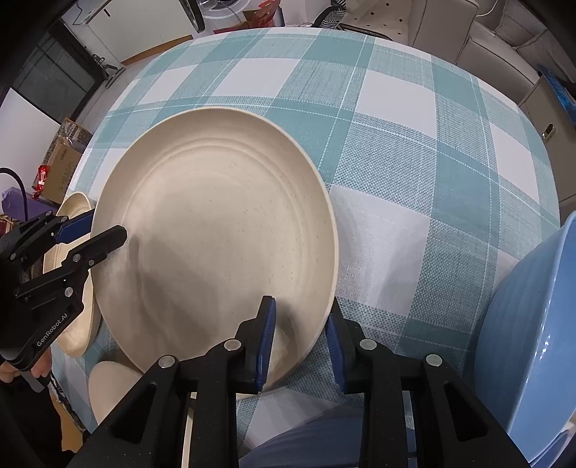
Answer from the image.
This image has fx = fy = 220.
Between the spot at (226, 85) and the spot at (394, 199), which is at greater depth?
A: the spot at (226, 85)
B: the spot at (394, 199)
A: the spot at (226, 85)
How far off is the spot at (147, 126) from whoever took this picture?
A: 30.9 cm
B: 11.4 cm
C: 18.7 cm
D: 6.9 cm
C: 18.7 cm
Measure how far the spot at (147, 126) and the spot at (394, 199) are from each other.
A: 53.3 cm
B: 14.4 cm
C: 27.7 cm
C: 27.7 cm
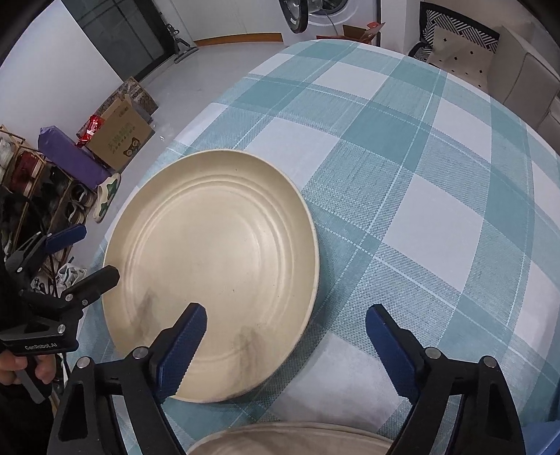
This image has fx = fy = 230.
Between the spot at (370, 93) and the spot at (275, 275), which is at greater depth?
A: the spot at (275, 275)
B: the spot at (370, 93)
B: the spot at (370, 93)
How far off is the spot at (232, 287) from whoever took this picture?
A: 15.5 cm
B: 22.7 cm
C: 10.7 cm
A: 15.5 cm
Measure how far the spot at (174, 364) and the spot at (155, 106) are from each other.
A: 161.0 cm
B: 244.8 cm
A: 161.0 cm
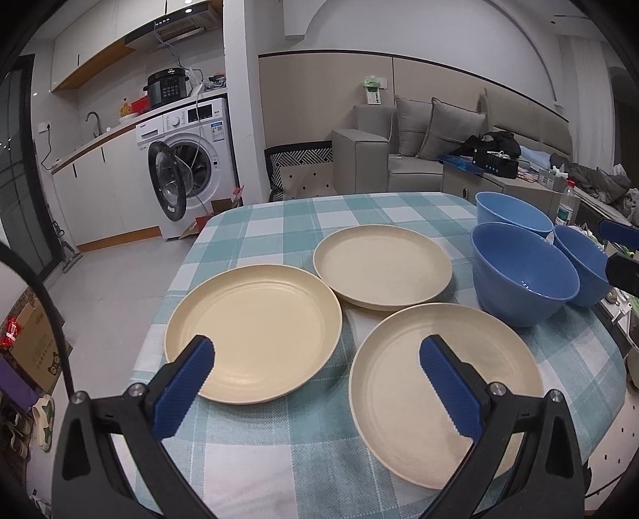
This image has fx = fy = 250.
Between the spot at (432, 87) and the spot at (496, 395), which is at greater depth?
A: the spot at (496, 395)
B: the spot at (432, 87)
B: the spot at (432, 87)
How far off is the spot at (378, 452) from whoever took this picture?
A: 13.5 cm
B: 20.3 cm
C: 6.0 cm
D: 9.0 cm
A: 13.5 cm
Measure how far the spot at (195, 147) and the spot at (378, 452) are from each other.
A: 47.5 cm
B: 26.6 cm
C: 151.2 cm
D: 84.7 cm
C: 151.2 cm
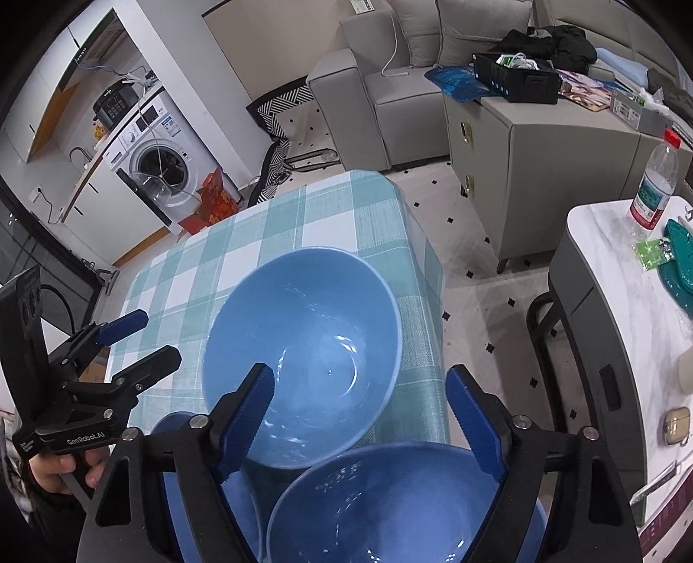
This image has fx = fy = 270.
Between the spot at (409, 142) and the spot at (456, 493), which is at greater depth?
A: the spot at (409, 142)
B: the spot at (456, 493)
A: the spot at (409, 142)
How far off is the spot at (185, 479) from whoever took this picture?
A: 2.8 cm
B: 4.6 cm
B: 4.6 cm
Measure how far the spot at (168, 279) and the spot at (210, 449) are from each other.
A: 30.4 cm
B: 51.8 cm
C: 10.4 cm
D: 17.8 cm
B: 51.8 cm
